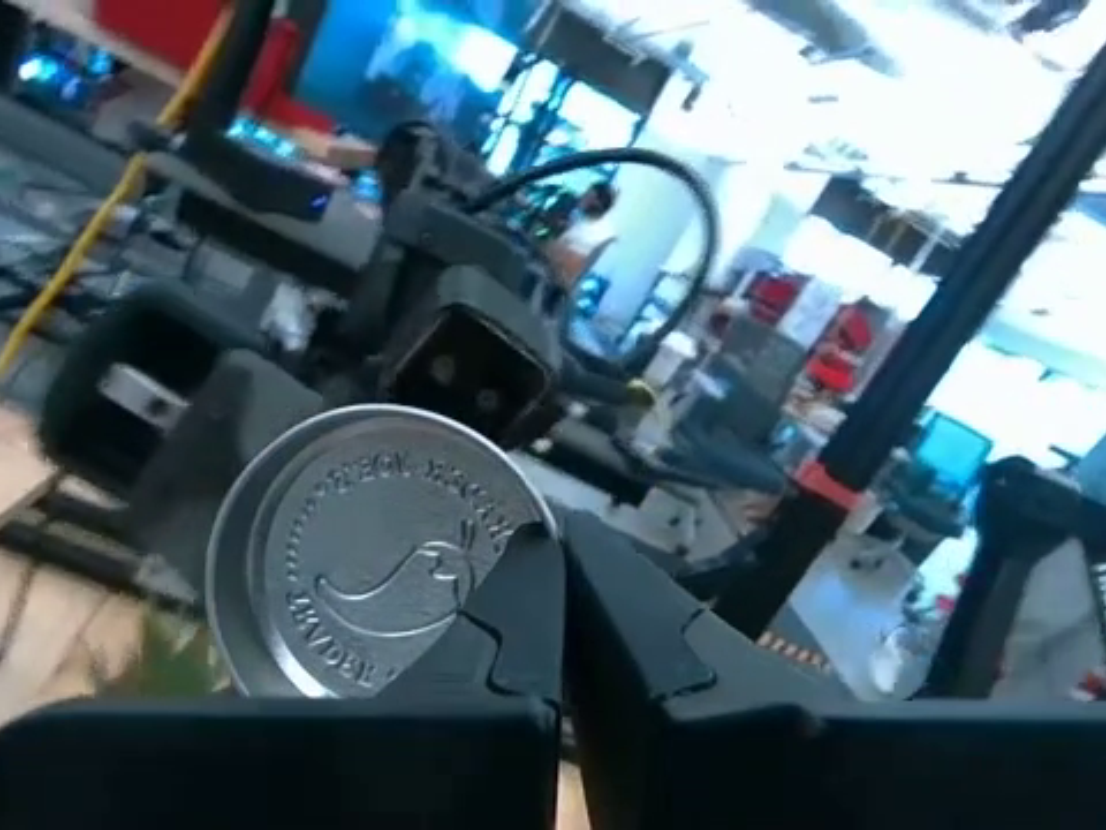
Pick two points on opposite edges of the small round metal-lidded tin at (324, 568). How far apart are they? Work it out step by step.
Actual size ≈ 4.8 cm
Edges: (227, 663), (469, 430)
Size in pixels = √((469 − 227)² + (663 − 430)²) = 336 px
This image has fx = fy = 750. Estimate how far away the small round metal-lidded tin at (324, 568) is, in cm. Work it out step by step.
Depth = focal length × actual size / size in pixels = 750 × 4.8 / 336 = 10.7 cm
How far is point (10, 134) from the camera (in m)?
2.089
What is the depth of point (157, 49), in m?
1.976
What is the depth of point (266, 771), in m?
0.035
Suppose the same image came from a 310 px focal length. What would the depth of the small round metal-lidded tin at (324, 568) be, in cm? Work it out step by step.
Depth = focal length × actual size / size in pixels = 310 × 4.8 / 336 = 4.4 cm
